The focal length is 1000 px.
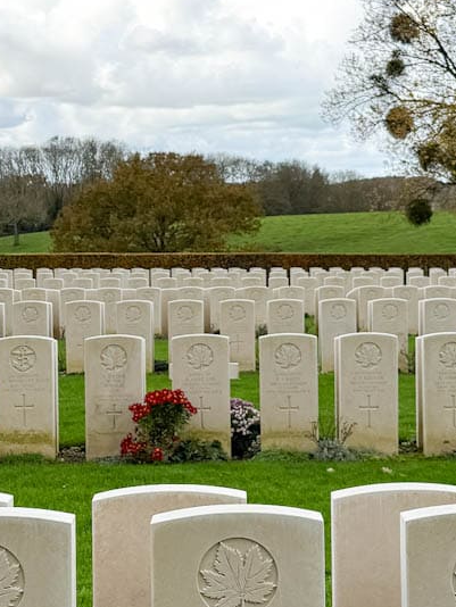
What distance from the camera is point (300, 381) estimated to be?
32.5 feet

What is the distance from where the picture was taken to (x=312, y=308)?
20.1 meters

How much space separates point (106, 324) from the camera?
47.4ft

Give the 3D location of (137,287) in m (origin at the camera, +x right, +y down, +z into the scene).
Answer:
(-1.80, -0.33, 19.84)

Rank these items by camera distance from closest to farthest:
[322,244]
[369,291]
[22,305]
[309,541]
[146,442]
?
[309,541]
[146,442]
[22,305]
[369,291]
[322,244]

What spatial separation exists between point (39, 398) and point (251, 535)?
6.51m

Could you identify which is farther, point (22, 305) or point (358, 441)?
point (22, 305)

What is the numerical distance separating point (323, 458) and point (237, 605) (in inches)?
244

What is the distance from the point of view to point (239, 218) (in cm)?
3660

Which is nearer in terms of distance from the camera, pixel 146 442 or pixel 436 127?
pixel 146 442

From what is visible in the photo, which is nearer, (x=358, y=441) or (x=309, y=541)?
(x=309, y=541)

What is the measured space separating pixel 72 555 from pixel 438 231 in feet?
172

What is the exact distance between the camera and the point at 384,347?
32.3ft

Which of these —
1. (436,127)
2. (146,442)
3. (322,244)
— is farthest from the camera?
(322,244)

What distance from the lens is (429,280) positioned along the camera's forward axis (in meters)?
20.2

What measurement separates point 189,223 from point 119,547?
32.1 m

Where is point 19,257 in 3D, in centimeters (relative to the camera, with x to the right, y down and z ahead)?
(-632, -141, 3042)

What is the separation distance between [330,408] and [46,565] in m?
8.73

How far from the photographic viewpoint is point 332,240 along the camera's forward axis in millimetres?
52295

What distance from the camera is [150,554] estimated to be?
3928mm

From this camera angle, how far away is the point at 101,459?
32.0 feet

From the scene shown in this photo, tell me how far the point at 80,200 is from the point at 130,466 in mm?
29007

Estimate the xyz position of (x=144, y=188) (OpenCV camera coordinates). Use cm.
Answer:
(-298, -415, 3581)
